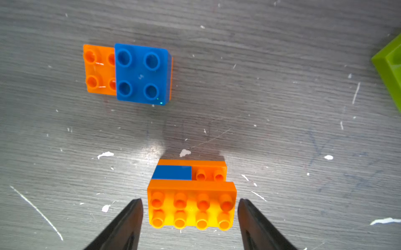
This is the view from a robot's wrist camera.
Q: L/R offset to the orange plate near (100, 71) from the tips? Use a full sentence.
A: The side-to-side move that centers the gripper on the orange plate near (100, 71) is 7.1 cm left.
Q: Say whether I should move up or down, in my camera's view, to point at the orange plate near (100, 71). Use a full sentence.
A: For the fingers to point right at the orange plate near (100, 71), the wrist-cam view says move up.
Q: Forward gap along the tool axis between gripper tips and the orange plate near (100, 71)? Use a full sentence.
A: Ignoring sideways offset, the orange plate near (100, 71) is ahead of the fingertips along the gripper's axis by 4.5 cm.
